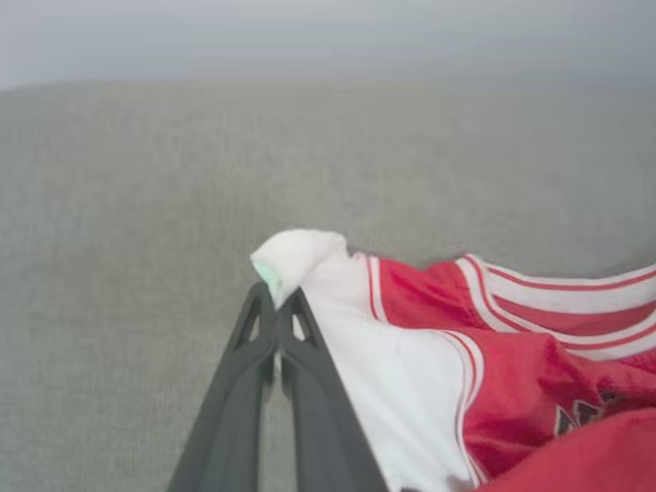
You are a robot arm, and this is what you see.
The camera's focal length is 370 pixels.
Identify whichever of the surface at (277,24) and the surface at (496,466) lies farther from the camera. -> surface at (277,24)
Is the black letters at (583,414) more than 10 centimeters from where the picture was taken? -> Yes.
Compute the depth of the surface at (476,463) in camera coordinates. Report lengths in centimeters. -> 20.3
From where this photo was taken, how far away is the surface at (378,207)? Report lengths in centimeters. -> 26.3
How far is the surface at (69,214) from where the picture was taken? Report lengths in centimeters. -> 22.3
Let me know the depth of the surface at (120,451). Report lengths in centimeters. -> 19.4
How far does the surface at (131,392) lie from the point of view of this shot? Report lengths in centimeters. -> 20.2
